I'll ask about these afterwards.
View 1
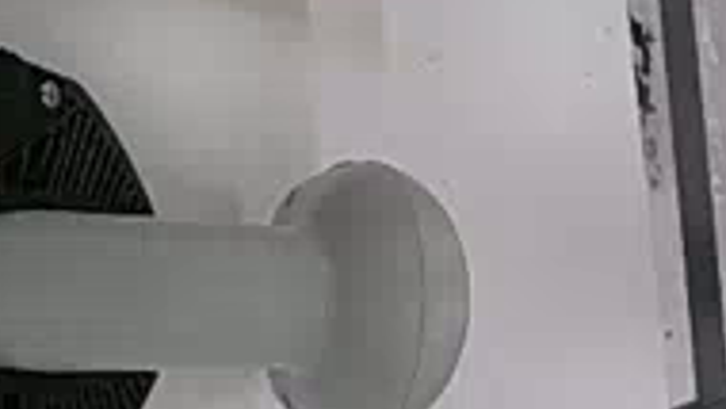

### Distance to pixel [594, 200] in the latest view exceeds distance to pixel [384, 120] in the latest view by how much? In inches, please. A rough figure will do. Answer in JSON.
{"result_in": 5}

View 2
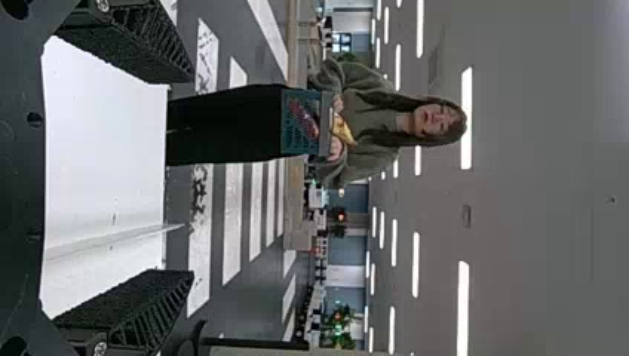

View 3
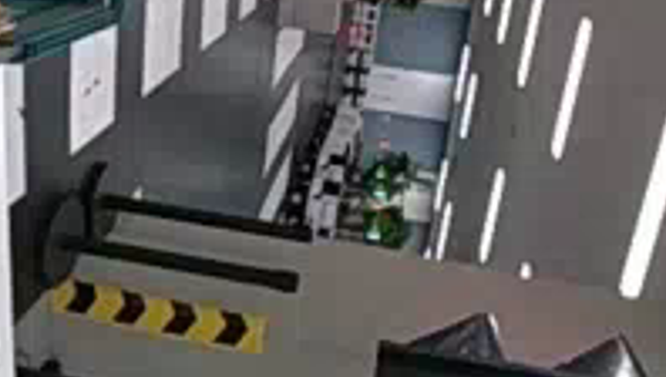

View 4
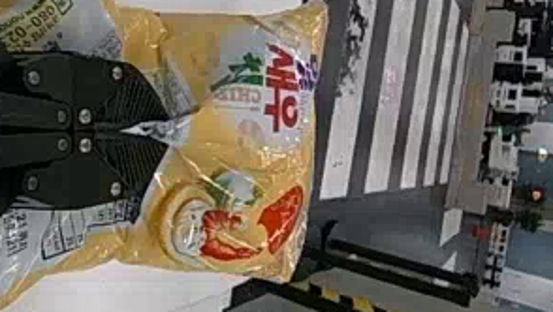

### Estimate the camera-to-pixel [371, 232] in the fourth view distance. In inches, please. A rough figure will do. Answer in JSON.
{"result_in": 132}

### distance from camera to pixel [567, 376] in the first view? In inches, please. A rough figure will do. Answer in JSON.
{"result_in": 16}

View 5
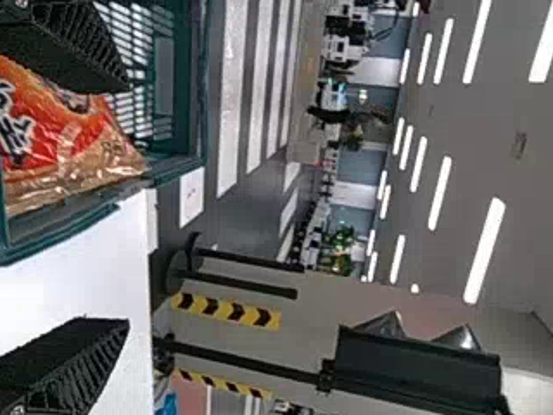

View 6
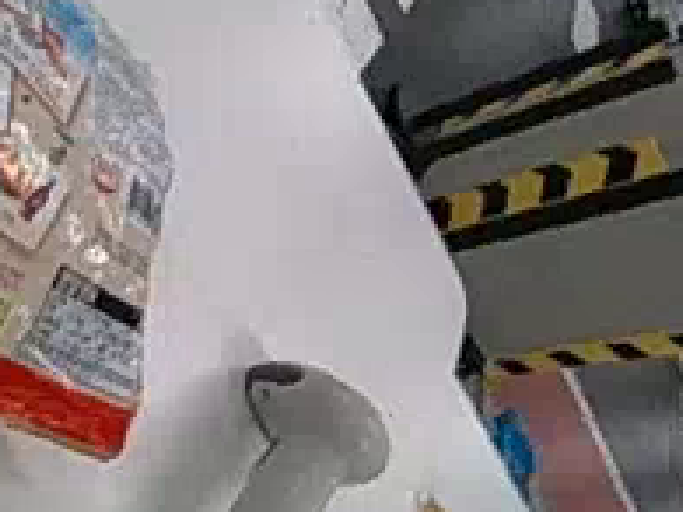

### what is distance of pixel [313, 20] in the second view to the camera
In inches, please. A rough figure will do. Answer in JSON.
{"result_in": 267}

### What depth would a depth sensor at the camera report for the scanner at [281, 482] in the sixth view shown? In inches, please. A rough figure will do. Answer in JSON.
{"result_in": 14}

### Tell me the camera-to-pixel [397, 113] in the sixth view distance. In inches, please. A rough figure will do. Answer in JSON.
{"result_in": 108}

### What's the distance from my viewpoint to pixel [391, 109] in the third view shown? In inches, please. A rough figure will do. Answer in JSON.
{"result_in": 546}

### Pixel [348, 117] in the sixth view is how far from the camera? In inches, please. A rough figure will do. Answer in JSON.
{"result_in": 25}

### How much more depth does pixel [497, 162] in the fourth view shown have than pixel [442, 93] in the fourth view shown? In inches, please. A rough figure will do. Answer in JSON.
{"result_in": 129}

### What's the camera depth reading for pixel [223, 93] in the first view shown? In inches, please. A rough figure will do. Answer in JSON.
{"result_in": 11}

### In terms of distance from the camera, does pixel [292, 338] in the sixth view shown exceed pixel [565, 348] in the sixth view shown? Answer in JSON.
{"result": false}

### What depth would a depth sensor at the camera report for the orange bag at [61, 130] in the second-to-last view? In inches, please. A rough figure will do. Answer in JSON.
{"result_in": 11}

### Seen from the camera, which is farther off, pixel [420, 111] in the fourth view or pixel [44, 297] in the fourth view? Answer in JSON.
{"result": "pixel [420, 111] in the fourth view"}

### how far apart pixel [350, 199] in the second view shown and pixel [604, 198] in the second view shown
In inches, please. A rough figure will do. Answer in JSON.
{"result_in": 476}

